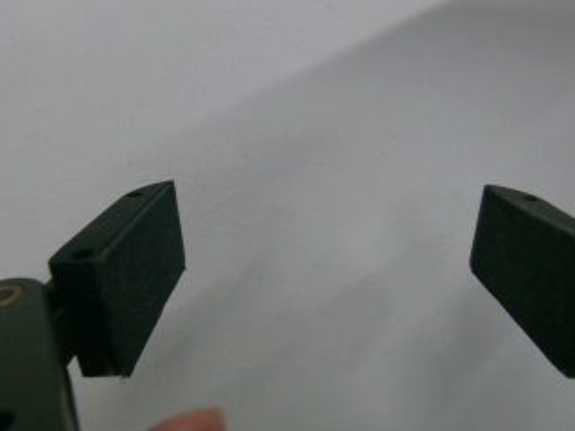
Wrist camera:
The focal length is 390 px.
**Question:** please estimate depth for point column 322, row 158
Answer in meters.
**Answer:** 0.151 m

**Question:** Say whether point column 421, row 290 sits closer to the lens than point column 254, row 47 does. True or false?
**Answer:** true

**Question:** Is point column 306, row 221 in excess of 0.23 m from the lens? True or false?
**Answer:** false

